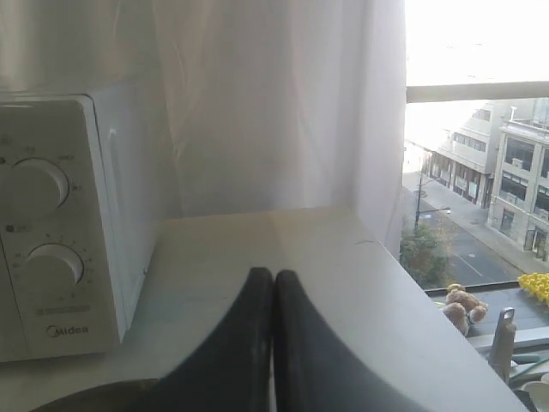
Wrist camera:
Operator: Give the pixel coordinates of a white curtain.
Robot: [274, 103]
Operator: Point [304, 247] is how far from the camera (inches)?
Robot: 26.9 inches
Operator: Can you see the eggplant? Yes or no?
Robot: no
